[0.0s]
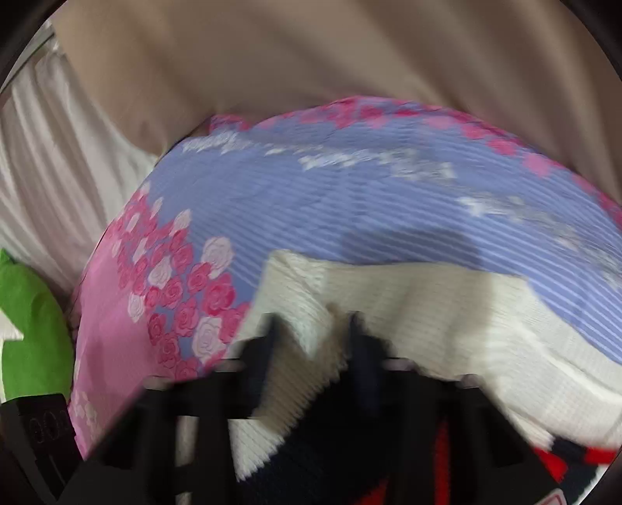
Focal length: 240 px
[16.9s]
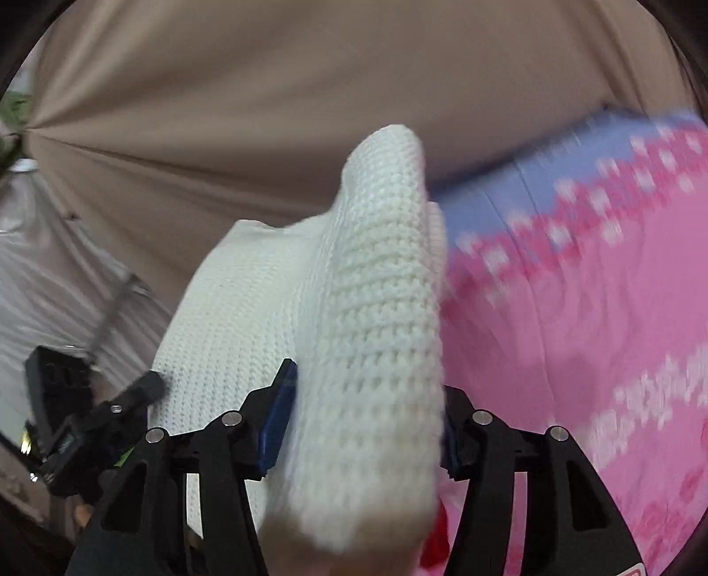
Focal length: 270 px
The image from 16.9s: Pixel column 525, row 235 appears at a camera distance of 308 millimeters.
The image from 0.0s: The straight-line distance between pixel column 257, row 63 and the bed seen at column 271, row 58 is 24 millimeters.
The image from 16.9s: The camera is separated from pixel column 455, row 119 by 366 millimeters.
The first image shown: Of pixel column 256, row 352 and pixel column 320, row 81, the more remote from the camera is pixel column 320, row 81.
